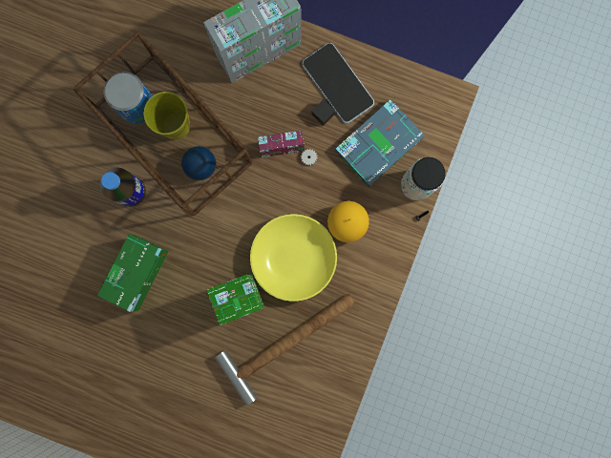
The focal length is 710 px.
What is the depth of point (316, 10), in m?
1.790
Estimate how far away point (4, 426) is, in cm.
134.8
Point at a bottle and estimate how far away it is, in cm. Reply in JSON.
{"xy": [122, 187], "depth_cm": 128.5}
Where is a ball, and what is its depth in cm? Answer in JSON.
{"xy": [199, 163], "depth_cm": 134.6}
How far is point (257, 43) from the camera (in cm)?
129.2
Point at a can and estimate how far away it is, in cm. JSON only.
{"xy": [127, 95], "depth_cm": 131.2}
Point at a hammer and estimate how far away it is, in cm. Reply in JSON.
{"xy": [277, 349], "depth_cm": 135.8}
